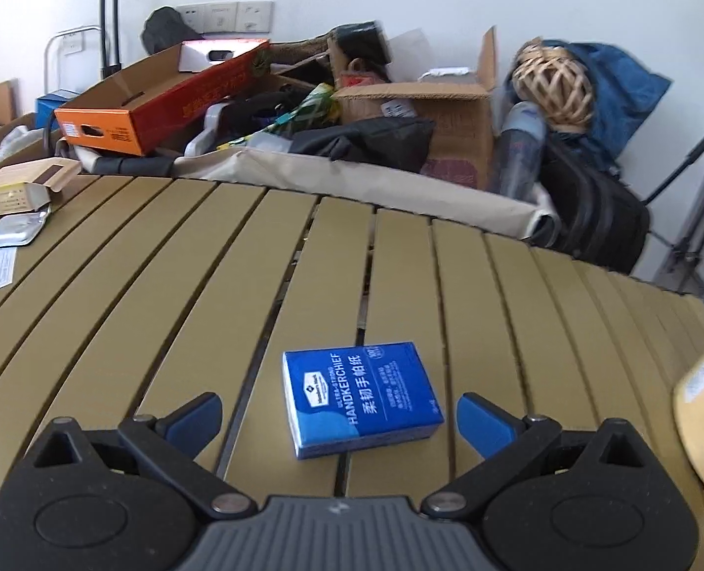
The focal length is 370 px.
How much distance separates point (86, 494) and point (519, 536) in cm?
7.8

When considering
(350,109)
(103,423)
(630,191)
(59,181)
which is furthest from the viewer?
(630,191)

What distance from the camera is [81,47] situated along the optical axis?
705 millimetres

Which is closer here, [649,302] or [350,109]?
[649,302]

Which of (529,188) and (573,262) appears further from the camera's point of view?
(529,188)

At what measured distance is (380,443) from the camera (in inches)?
7.00

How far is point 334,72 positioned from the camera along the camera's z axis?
0.537m

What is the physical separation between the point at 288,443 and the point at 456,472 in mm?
93

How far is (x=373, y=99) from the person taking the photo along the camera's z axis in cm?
50.3

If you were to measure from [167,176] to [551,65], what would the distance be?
76.8cm

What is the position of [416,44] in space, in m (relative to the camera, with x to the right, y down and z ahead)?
(0.135, -0.496, 0.631)

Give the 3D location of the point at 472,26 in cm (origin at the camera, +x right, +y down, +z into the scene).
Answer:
(28.7, -61.7, 68.1)

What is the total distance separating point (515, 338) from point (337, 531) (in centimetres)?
25.5

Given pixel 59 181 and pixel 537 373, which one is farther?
pixel 59 181

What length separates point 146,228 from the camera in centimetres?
31.3

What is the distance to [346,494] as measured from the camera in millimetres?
161

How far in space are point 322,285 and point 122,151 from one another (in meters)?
0.383

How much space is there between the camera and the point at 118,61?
0.581 meters

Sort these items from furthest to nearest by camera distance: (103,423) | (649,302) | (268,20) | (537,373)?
(268,20), (649,302), (537,373), (103,423)

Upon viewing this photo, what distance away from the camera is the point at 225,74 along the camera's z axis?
50.0cm

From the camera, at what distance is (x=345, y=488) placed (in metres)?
0.164

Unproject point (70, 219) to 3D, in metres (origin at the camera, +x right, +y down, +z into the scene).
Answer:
(-0.305, -0.077, 0.312)

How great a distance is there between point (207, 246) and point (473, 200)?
0.300m
